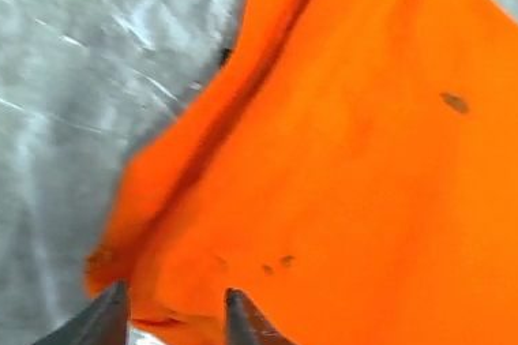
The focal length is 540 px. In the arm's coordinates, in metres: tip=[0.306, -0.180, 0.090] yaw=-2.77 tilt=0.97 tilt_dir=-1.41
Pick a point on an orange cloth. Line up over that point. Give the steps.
Orange cloth: pixel (382, 168)
Spot straight below the gripper: (140, 292)
Error right in the image: about 0.109 m
Error up in the image: about 0.055 m
Image right, in the arm's axes = (cos(yaw), sin(yaw)) = (cos(-2.77), sin(-2.77)) = (-0.932, -0.363)
Image up, in the arm's axes = (-sin(yaw), cos(yaw)) = (0.363, -0.932)
Move = error right * image right + error up * image up = 0.109 * (-0.932, -0.363) + 0.055 * (0.363, -0.932) = (-0.082, -0.091) m
Target = tip + move = (0.306, -0.180) + (-0.082, -0.091) = (0.224, -0.271) m
Distance to move = sqrt((-0.082)^2 + (-0.091)^2) = 0.122 m
Lined up before the move (within 0.02 m)? 0.122 >= 0.02, so no
